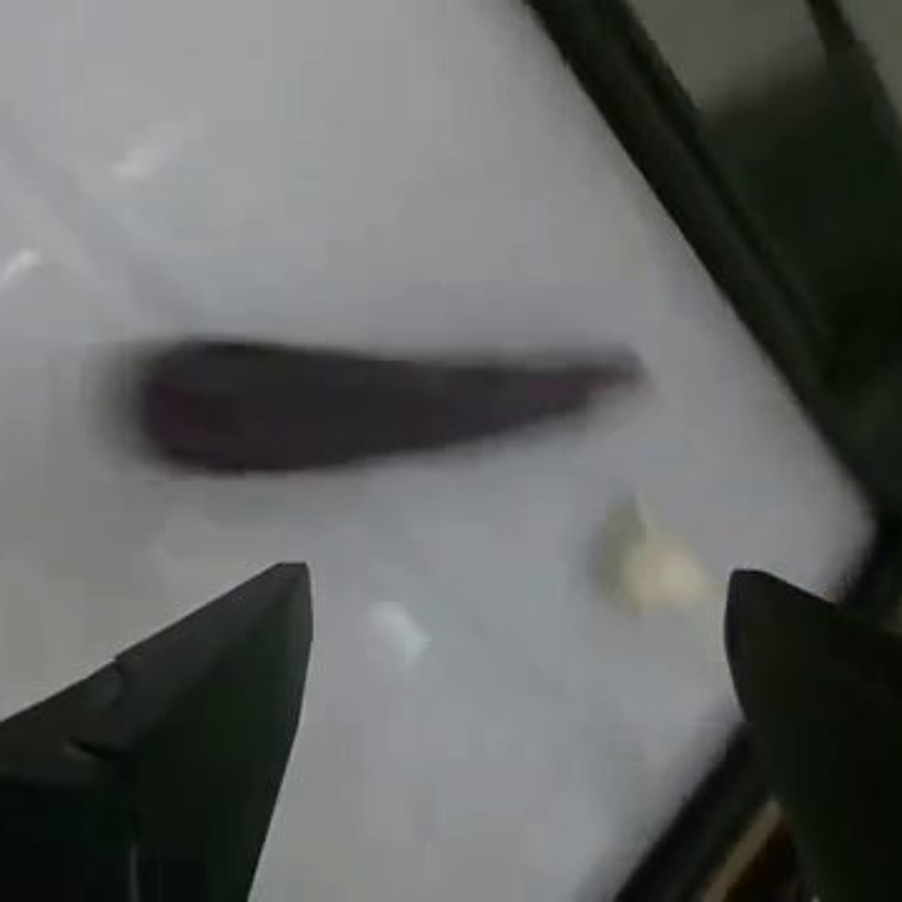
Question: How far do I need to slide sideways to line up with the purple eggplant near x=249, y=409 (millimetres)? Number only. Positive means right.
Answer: -65

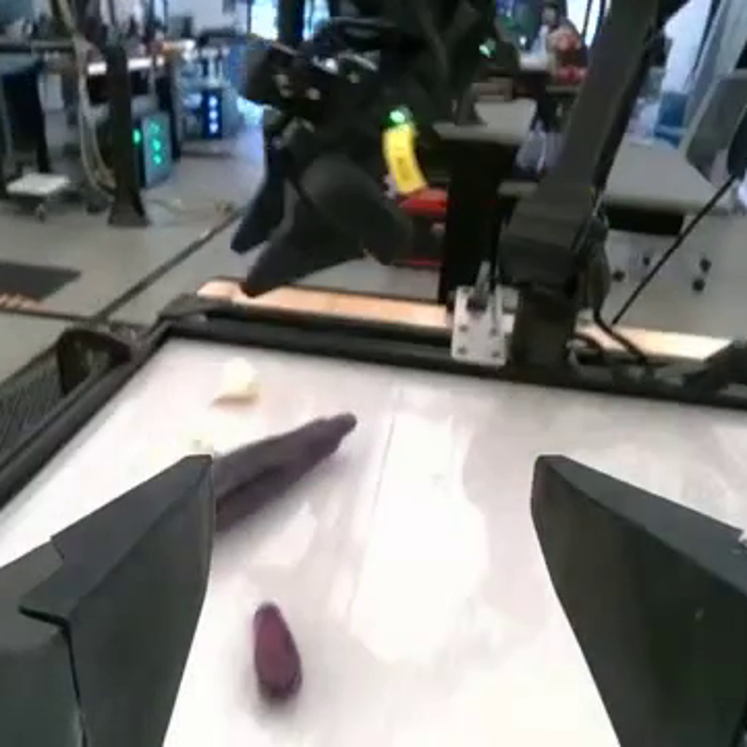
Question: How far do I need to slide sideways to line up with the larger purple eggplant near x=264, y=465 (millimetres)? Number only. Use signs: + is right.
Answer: -47

